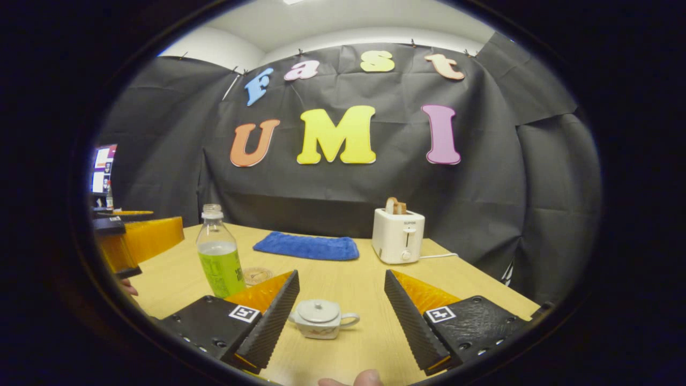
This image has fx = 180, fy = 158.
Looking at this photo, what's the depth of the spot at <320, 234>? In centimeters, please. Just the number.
73.5
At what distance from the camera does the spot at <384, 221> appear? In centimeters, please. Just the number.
49.4
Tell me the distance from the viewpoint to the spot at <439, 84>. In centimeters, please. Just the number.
59.1
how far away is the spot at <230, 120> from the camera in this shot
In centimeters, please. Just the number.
83.7
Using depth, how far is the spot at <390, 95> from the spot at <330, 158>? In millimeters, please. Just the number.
469
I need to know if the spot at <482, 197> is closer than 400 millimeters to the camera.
nope
